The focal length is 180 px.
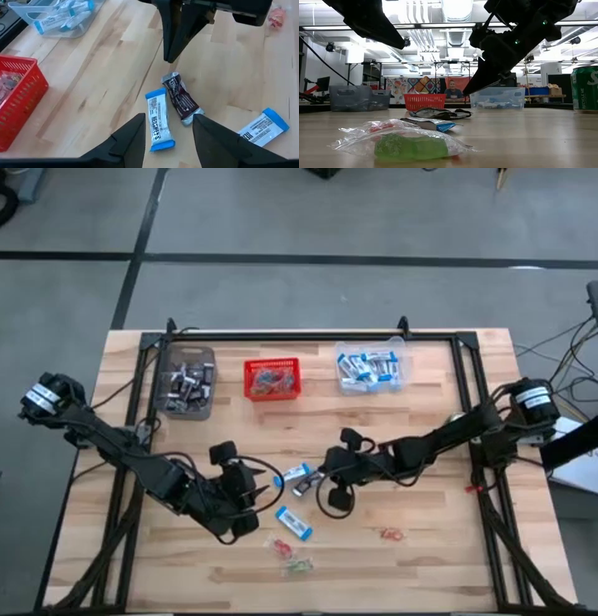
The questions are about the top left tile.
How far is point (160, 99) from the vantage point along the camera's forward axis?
10.20 inches

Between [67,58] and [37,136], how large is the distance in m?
0.159

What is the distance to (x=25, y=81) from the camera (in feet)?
0.903

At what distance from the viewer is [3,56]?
310mm

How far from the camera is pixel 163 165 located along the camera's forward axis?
0.218m

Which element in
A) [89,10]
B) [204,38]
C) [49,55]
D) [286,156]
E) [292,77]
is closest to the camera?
[286,156]

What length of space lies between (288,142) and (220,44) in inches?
7.16

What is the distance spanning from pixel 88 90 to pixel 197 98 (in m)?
0.181

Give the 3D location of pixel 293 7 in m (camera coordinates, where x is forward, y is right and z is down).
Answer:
(0.338, 0.276, -0.147)

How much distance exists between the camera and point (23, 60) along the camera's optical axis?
0.297 metres

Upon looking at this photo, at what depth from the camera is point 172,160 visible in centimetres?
22.0

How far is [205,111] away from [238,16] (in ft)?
0.426

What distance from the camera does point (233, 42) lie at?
0.313m

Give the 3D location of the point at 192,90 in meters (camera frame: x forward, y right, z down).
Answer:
(0.273, 0.065, 0.010)

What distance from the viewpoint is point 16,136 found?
279 mm

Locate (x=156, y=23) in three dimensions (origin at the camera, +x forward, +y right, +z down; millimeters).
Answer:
(379, 14, -125)

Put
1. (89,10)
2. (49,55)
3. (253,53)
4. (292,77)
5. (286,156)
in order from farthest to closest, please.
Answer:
1. (89,10)
2. (49,55)
3. (253,53)
4. (292,77)
5. (286,156)

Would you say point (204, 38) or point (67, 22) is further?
point (67, 22)

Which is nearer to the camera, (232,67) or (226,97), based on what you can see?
(226,97)

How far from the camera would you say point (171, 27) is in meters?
0.233

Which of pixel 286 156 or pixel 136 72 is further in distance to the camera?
pixel 136 72

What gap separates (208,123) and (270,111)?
188 mm

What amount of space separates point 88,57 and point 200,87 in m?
0.222
